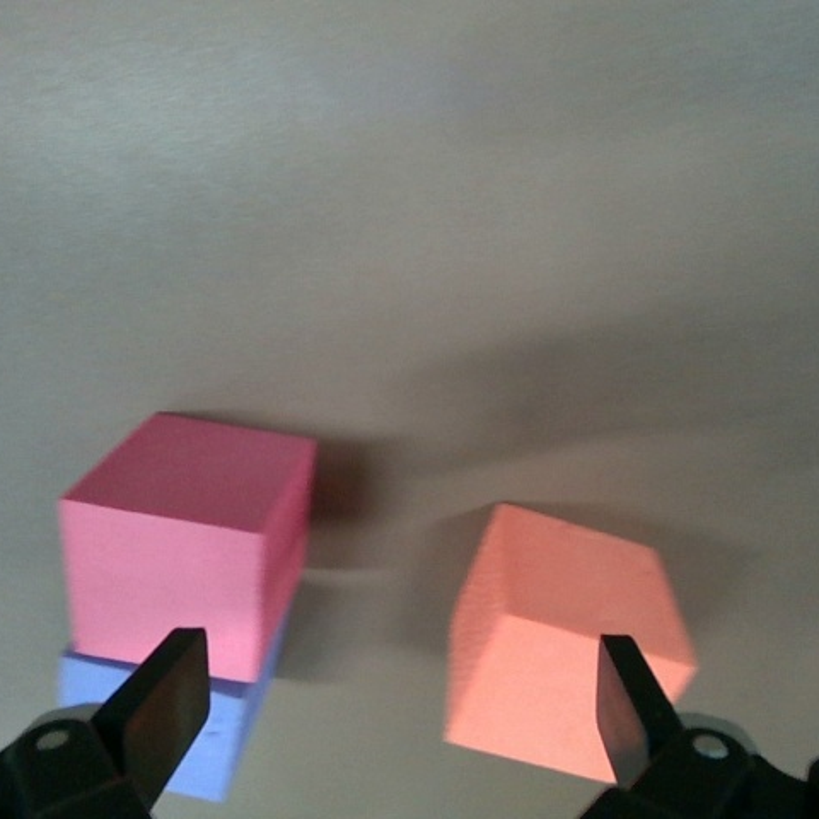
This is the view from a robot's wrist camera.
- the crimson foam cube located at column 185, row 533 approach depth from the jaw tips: 2.7 cm
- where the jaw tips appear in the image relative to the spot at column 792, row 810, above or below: above
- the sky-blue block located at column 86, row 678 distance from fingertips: 12.4 cm
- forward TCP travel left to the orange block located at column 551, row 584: 4.9 cm
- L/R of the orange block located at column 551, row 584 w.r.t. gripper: right
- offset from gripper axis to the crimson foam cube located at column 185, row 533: left: 6.4 cm / up: 2.7 cm
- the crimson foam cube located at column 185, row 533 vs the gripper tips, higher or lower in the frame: higher
